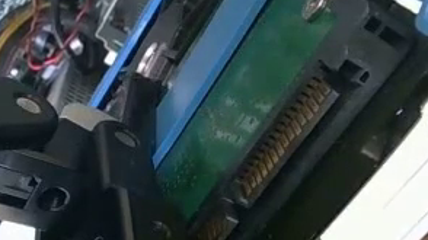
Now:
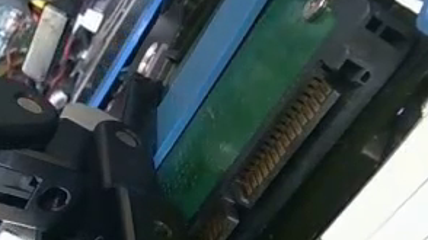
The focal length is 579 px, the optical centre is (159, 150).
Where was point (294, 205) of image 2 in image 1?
on the gripper
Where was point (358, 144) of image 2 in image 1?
on the gripper
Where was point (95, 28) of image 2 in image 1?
out of view
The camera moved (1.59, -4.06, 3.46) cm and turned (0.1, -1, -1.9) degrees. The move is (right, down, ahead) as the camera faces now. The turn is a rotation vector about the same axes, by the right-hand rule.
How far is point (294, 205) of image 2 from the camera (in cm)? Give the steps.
In image 1: it moves with the camera, so can't triangulate
Depth ≈ 10.4 cm
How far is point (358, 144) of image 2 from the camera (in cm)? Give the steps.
In image 1: it moves with the camera, so can't triangulate
Depth ≈ 9.7 cm
